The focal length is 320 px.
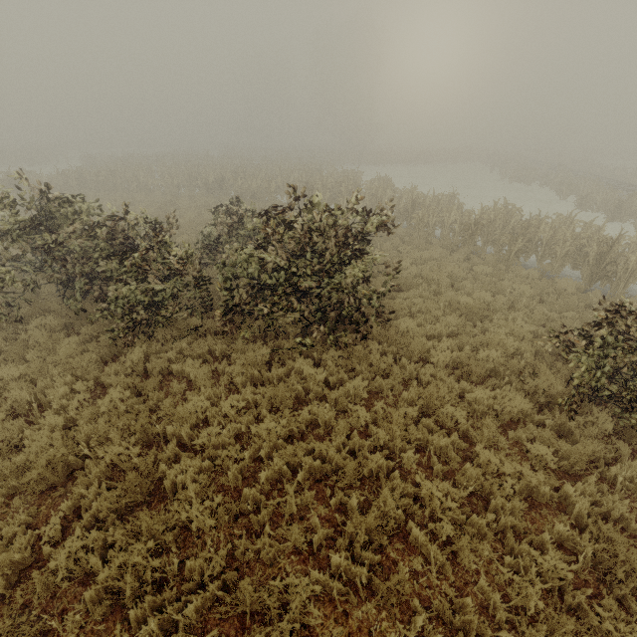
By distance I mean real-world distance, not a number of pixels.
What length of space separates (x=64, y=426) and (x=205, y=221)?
1245cm

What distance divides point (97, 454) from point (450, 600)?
5.27 metres

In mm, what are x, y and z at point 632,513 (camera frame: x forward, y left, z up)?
(4434, -4371, -2709)

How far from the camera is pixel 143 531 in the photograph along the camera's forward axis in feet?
13.2

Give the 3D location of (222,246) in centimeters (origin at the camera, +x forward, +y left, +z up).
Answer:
(1067, 322, 242)

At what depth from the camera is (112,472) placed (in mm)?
5180

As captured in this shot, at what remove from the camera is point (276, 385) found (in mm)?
6379

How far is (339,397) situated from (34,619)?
196 inches

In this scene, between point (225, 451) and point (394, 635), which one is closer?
point (394, 635)

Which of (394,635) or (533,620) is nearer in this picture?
(394,635)

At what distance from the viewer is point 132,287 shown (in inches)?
271

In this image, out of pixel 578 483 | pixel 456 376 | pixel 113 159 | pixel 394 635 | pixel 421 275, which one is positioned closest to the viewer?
pixel 394 635

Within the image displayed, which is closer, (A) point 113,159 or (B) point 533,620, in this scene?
(B) point 533,620

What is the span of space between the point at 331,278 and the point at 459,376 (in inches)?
146

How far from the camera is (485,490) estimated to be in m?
4.80

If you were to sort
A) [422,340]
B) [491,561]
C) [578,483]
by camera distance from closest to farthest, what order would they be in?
[491,561], [578,483], [422,340]

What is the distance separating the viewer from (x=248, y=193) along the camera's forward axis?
72.2 feet

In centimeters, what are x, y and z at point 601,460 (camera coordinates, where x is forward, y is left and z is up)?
(524, -466, -233)

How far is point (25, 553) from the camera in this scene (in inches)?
158

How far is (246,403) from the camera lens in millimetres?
6379
